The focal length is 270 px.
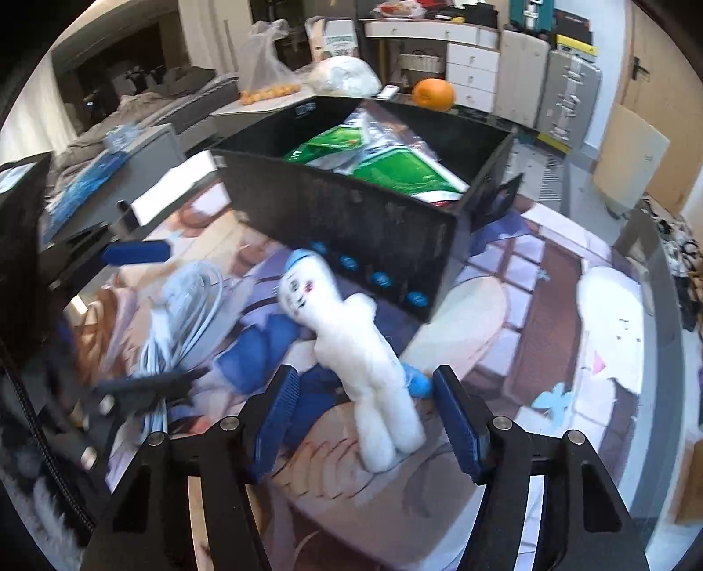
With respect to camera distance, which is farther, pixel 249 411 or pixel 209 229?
pixel 209 229

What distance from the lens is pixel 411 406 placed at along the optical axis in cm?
10.1

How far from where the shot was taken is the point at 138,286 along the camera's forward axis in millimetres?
177

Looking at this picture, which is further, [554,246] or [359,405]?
[554,246]

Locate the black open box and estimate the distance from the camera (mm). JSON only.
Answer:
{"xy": [352, 211], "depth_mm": 112}

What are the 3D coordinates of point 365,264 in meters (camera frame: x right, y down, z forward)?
(0.000, -0.021, 0.138)

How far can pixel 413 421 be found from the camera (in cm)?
10.1

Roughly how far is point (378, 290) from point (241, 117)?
1.117 metres

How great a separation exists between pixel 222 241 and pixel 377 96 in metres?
0.423

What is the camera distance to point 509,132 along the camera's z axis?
0.428 feet

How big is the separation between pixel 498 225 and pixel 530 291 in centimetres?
6.3

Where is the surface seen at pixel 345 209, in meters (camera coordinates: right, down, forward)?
(-0.008, -0.042, 0.114)

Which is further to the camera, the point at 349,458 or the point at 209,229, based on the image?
the point at 209,229

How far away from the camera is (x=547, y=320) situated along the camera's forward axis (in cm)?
14.0

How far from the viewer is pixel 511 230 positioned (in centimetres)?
18.2

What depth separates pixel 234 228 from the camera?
0.201 metres

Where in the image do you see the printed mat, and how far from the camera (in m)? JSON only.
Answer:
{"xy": [505, 333], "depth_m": 0.138}

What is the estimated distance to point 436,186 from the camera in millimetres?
136

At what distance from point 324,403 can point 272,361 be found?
37mm
